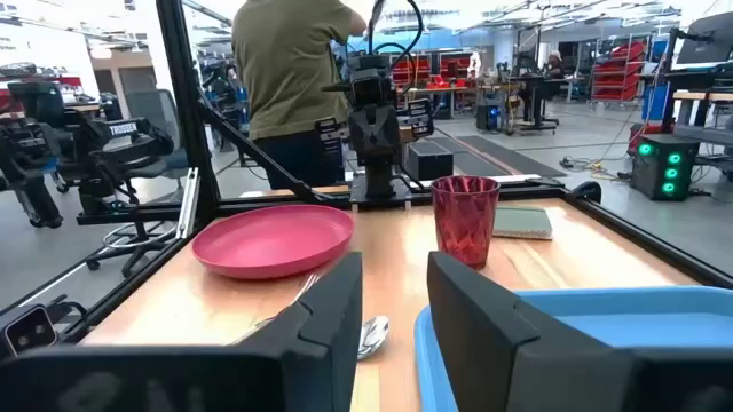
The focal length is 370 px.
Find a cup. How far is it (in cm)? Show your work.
Location: (456, 222)
Edges: (435, 222), (493, 222)
Size in the image = 493 - 435 = 58 px
True size ~ 7.5 cm
Distance from the camera = focal length * true size / size in the image = 370 * 7.5 / 58 = 47.8 cm
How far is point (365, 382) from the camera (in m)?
0.313
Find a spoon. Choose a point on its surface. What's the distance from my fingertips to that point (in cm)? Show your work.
Where the fingertips would meet: pixel (401, 267), depth ~ 10.9 cm
Spoon: pixel (375, 327), depth ~ 36.5 cm
Ahead = object depth - fingertip depth = 36.5 - 10.9 = 25.6 cm
Right of the fingertips ~ -0.1 cm
Down from the fingertips ~ 10.3 cm
Straight-line distance = sqrt(ahead**2 + right**2 + down**2) = sqrt(25.6**2 + (-0.1)**2 + 10.3**2) = 27.6 cm
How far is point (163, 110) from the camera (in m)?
3.144
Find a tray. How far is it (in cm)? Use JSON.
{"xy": [672, 316], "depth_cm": 36.1}
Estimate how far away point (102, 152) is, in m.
0.760
